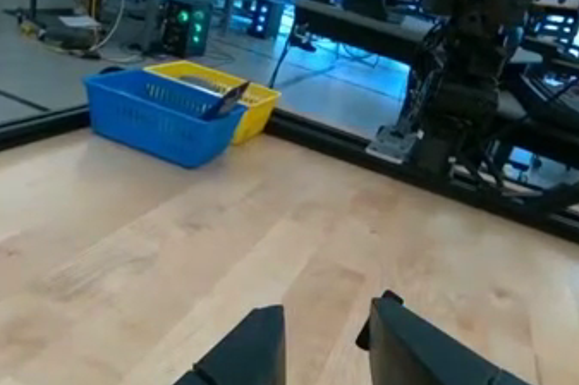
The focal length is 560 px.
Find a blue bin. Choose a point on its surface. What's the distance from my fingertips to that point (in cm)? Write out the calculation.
Where the fingertips would meet: at (324, 318), depth ≈ 11.0 cm
Blue bin: at (148, 109), depth ≈ 56.2 cm
Ahead = object depth - fingertip depth = 56.2 - 11.0 = 45.2 cm
Right of the fingertips ≈ -13.5 cm
Down from the fingertips ≈ -13.2 cm
Straight-line distance = √(ahead² + right² + down²) = √(45.2² + (-13.5)² + (-13.2)²) = 49.0 cm
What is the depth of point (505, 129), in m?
1.03
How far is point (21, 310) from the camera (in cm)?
32.7
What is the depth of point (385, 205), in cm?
62.5
